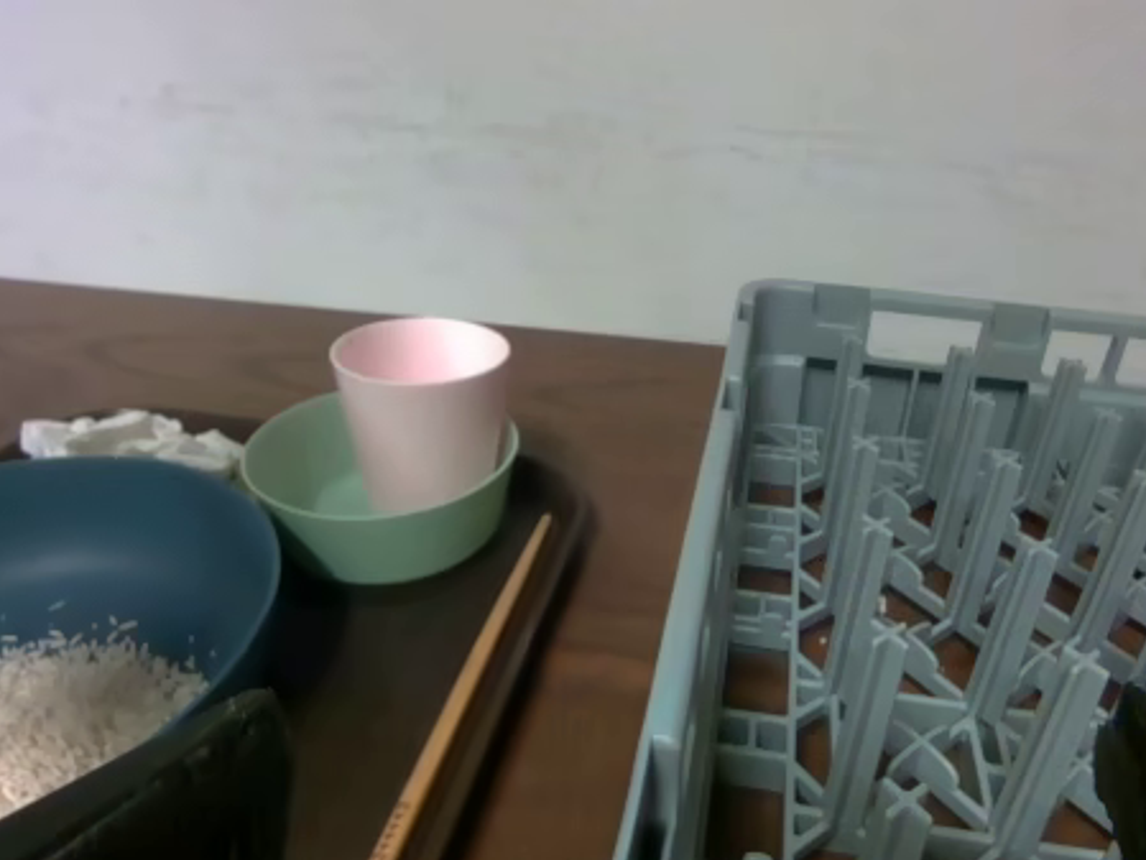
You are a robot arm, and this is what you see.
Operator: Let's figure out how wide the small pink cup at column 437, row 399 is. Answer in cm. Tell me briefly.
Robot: 6.5 centimeters, roughly.
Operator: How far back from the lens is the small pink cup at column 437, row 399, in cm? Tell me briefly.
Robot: Looks like 33.6 centimeters.
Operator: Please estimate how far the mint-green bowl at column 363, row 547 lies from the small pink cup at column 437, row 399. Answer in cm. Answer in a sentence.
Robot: I'd say 6.7 centimeters.
